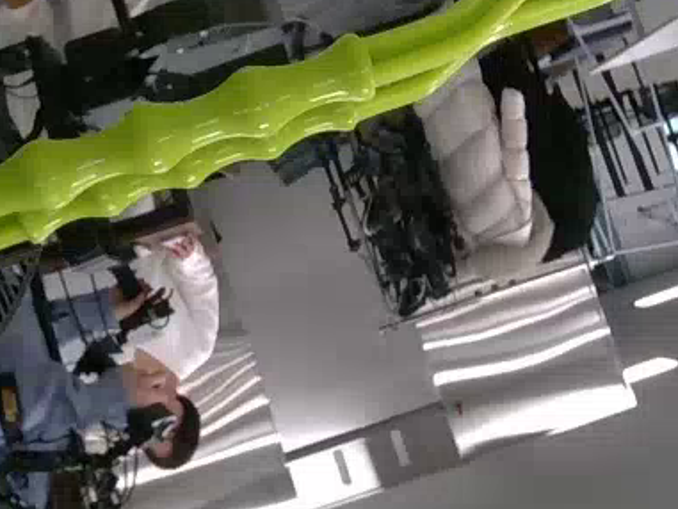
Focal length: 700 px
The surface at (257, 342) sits 5068 millimetres from the camera.
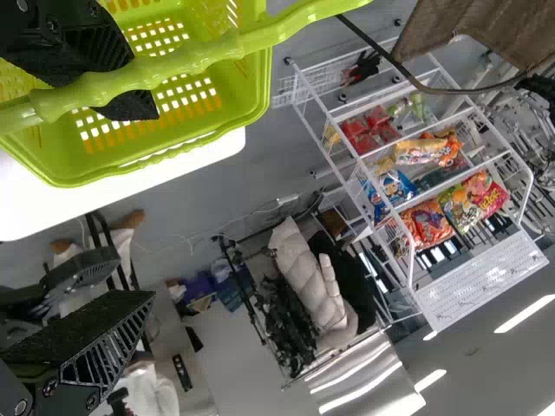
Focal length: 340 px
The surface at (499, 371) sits 4235 millimetres from the camera.
